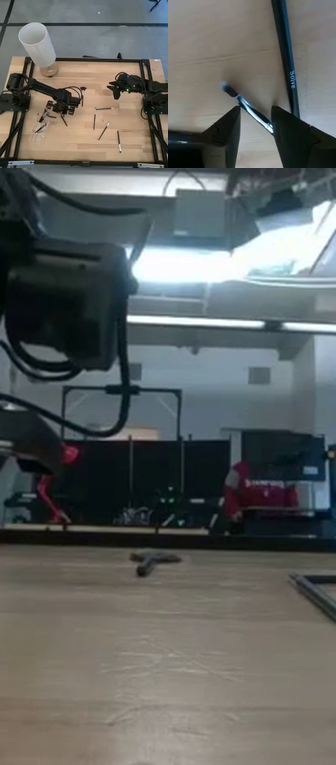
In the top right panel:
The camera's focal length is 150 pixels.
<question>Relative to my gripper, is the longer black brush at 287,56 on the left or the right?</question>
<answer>right</answer>
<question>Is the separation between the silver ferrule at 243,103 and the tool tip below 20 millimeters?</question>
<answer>yep</answer>
